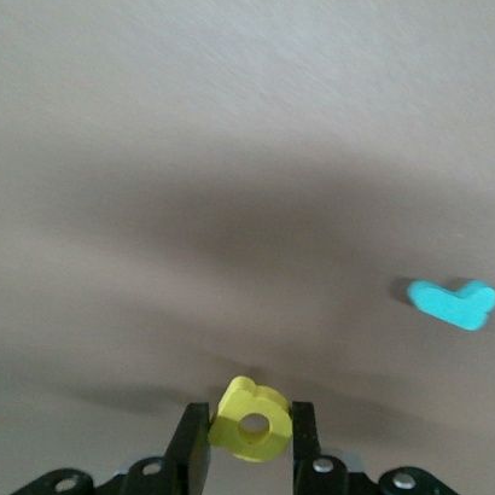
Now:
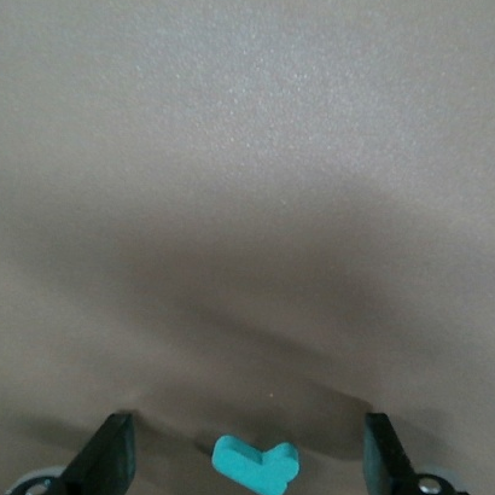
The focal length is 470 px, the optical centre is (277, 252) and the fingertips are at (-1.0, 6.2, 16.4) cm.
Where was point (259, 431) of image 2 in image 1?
[446, 274]
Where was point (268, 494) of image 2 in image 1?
[468, 326]
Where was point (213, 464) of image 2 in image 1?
[414, 304]
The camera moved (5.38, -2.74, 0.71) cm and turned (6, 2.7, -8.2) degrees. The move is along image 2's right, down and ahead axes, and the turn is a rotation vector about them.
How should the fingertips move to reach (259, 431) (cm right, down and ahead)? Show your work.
Same point in image 1: (446, 274)
Lens distortion: small
Without the rotation = (446, 274) rotated by (-6, -2.7, 8.2) degrees = (415, 345)
Shift in x = 415 - 259 = 156 px
Pixels from centre = 415 - 277 = 138 px
Depth = (focal length * move right - pixels from centre * move ahead) / shift = (470 * 5.38 - 138 * 0.71) / 156 = (2528.6 - 97.98) / 156 = 2430.62 / 156 = 15.6 cm
Right of the camera = (x - centre x) * depth / focal length = (259 - 277) * 15.6 / 470 = -0.6 cm
Down from the camera = (y - centre y) * depth / focal length = (431 - 252) * 15.6 / 470 = 5.9 cm
From the fingertips = (right, down, depth) - fingertips = (-0.6, 5.9, 15.6) - (-1.0, 6.2, 16.4) = (0.4, -0.3, -0.8) cm
If I closed now, would that point be between the fingertips? yes
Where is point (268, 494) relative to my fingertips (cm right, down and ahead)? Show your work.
Same point in image 1: (468, 326)
Lens distortion: small
Without the rotation = (468, 326) rotated by (-6, -2.7, 8.2) degrees = (431, 401)
Shift in x = 431 - 268 = 163 px
Pixels from centre = 431 - 277 = 154 px
Depth = (focal length * move right - pixels from centre * move ahead) / shift = (470 * 5.38 - 154 * 0.71) / 163 = (2528.6 - 109.34) / 163 = 2419.26 / 163 = 14.8 cm
Right of the camera = (x - centre x) * depth / focal length = (268 - 277) * 14.8 / 470 = -0.3 cm
Down from the camera = (y - centre y) * depth / focal length = (494 - 252) * 14.8 / 470 = 7.6 cm
From the fingertips = (right, down, depth) - fingertips = (-0.3, 7.6, 14.8) - (-1.0, 6.2, 16.4) = (0.7, 1.4, -1.6) cm
If I closed now, would that point be between the fingertips? maybe
